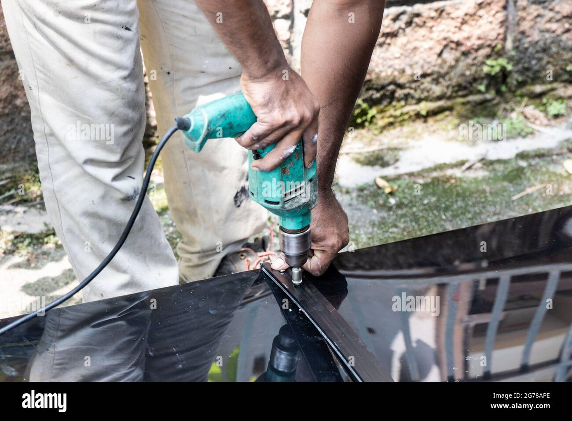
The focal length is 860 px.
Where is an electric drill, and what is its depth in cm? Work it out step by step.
Location: (263, 186)
Edge pixels: (210, 103), (310, 245)
Size in pixels = √((310 - 210)² + (245 - 103)²) = 174 px
True size ≈ 24.0 cm
Depth = focal length × true size / size in pixels = 860 × 24.0 / 174 = 118.6 cm
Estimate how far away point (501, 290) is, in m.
1.221
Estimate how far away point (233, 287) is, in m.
1.268
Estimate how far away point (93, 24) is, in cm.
134.3
